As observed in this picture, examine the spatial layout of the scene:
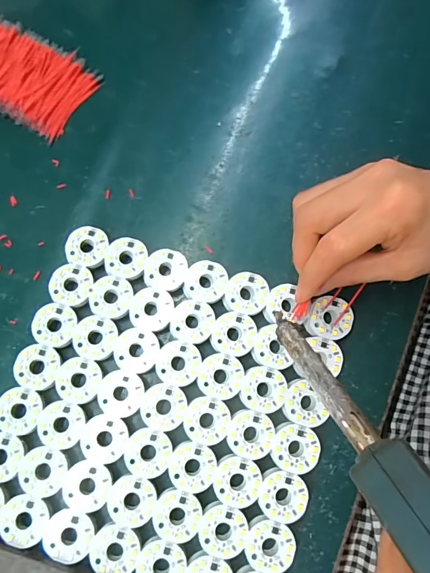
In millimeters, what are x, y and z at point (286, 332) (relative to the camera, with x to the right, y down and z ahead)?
(40, 26, 211)

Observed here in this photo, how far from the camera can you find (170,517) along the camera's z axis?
0.238 meters

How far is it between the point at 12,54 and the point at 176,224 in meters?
0.199

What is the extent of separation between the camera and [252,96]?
0.329m

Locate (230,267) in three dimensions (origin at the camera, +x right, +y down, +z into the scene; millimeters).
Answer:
(13, -13, 290)

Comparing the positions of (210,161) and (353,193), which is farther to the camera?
(210,161)

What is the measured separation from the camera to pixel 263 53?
339 mm

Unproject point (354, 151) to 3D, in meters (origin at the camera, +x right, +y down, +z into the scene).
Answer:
(0.113, -0.108, 0.310)

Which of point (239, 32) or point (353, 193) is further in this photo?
point (239, 32)

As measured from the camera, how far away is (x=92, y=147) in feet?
1.078

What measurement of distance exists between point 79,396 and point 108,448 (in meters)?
0.041

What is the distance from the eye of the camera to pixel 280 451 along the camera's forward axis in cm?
24.4

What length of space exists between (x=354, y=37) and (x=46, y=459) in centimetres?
40.9

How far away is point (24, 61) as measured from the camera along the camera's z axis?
1.110ft

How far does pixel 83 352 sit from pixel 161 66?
0.246 m

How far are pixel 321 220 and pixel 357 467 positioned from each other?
14.0 centimetres

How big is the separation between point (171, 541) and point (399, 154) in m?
0.328

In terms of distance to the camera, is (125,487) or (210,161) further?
(210,161)

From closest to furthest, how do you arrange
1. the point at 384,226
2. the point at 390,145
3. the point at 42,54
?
the point at 384,226, the point at 390,145, the point at 42,54

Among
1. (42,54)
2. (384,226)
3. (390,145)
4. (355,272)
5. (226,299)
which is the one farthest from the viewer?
(42,54)

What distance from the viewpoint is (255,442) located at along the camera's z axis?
247 millimetres

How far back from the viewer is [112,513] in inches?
9.47

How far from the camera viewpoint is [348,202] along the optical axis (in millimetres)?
220
